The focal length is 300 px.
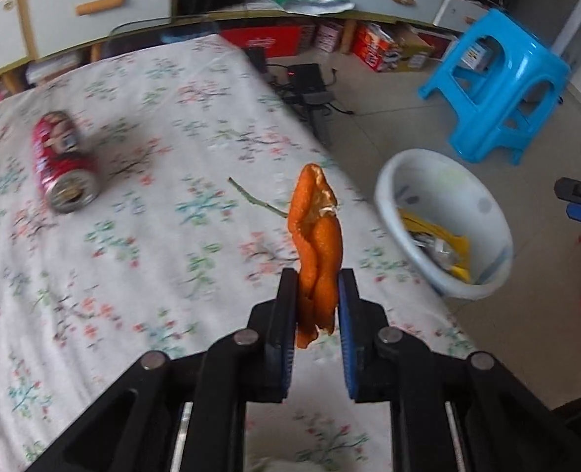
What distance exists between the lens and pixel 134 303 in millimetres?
188

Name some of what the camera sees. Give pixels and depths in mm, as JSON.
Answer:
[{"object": "crushed red can", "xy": [62, 161], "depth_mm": 176}, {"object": "floral tablecloth", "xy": [131, 287], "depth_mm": 192}, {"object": "orange peel", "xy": [316, 233], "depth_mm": 120}, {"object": "white trash bucket", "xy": [432, 174], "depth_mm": 356}, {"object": "thin green stem", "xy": [256, 202], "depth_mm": 243}]

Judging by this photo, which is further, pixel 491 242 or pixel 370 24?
pixel 370 24

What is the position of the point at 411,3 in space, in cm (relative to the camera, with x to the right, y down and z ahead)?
(43.5, -84.9, 80.6)

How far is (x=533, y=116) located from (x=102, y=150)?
1.247m

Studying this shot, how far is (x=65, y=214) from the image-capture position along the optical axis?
20.3 cm

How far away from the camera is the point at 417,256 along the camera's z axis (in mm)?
246

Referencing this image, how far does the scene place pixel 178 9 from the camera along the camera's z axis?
1.875ft

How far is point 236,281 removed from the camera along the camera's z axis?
0.210 meters

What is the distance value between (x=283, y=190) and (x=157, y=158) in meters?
0.116

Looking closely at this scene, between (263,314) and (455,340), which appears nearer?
(263,314)

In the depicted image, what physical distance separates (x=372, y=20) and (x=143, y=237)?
1.101 meters

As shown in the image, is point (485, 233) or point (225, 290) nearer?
point (225, 290)

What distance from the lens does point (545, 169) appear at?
3.152ft

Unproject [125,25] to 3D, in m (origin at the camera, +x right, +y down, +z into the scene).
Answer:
(-0.412, -0.480, 0.516)

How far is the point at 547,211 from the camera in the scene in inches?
32.41

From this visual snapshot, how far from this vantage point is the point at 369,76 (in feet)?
3.149

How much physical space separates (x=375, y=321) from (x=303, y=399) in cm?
12.7
